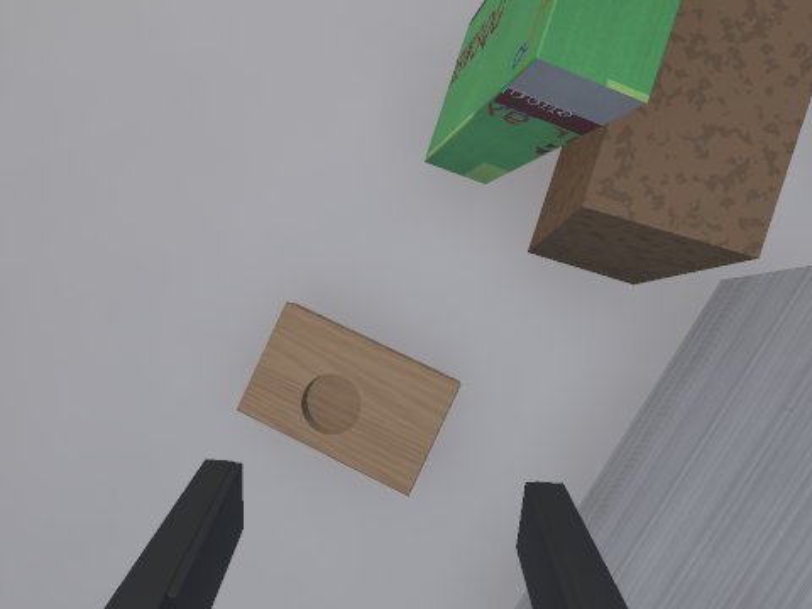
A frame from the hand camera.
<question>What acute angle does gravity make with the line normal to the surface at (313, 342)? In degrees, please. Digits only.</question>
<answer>0</answer>
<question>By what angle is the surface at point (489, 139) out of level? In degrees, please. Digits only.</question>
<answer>90</answer>
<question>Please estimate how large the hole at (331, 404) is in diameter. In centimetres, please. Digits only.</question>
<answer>2.4</answer>
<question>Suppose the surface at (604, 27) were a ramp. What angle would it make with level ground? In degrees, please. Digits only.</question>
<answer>15</answer>
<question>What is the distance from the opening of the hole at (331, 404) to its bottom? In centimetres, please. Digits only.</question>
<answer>1.0</answer>
